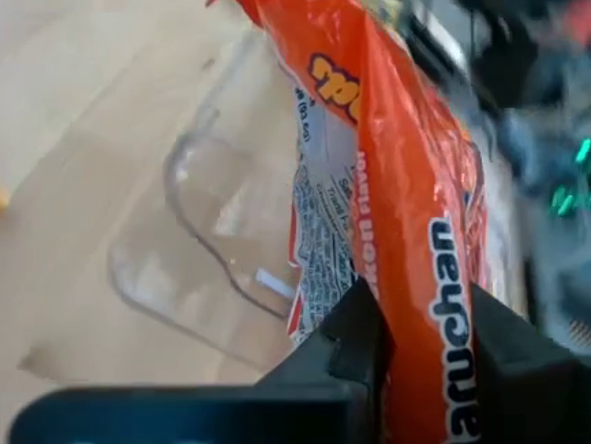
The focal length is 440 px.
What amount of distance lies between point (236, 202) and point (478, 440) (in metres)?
0.278

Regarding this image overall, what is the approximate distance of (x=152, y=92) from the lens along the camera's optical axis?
12.60 inches

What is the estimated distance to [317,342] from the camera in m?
0.070

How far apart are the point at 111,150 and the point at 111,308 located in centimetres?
9.9

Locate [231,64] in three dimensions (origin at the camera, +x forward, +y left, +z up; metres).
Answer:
(0.381, 0.053, 0.132)

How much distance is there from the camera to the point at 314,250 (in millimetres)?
119

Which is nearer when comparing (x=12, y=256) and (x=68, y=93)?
(x=12, y=256)

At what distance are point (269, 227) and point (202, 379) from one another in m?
0.123

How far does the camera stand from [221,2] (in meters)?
0.404

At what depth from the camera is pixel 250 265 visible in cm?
31.4

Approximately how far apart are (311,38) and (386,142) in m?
0.037

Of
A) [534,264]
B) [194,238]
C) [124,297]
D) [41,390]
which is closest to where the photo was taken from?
[41,390]

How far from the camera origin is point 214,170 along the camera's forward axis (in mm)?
328

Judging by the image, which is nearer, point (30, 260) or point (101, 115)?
point (30, 260)

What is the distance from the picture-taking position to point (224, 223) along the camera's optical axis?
31.5cm

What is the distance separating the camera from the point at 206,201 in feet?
1.027

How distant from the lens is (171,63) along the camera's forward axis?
0.341 metres

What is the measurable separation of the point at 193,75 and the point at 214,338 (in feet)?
0.654

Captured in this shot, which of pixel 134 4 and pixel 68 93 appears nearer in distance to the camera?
pixel 68 93

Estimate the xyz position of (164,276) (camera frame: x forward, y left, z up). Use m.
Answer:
(0.266, 0.074, -0.031)

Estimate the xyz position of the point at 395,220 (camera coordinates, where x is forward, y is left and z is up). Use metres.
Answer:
(0.076, -0.017, 0.000)

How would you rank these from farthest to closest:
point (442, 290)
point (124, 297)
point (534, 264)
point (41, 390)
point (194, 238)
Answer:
point (534, 264), point (194, 238), point (124, 297), point (41, 390), point (442, 290)

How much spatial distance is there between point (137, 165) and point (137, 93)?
0.056m
